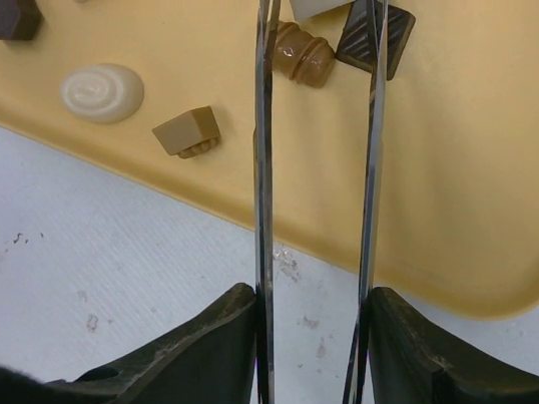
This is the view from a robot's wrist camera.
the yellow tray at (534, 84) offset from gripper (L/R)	right: 90 mm
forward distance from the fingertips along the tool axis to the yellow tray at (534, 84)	79 mm
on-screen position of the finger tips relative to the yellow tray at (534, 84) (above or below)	below
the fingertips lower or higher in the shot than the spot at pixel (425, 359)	higher
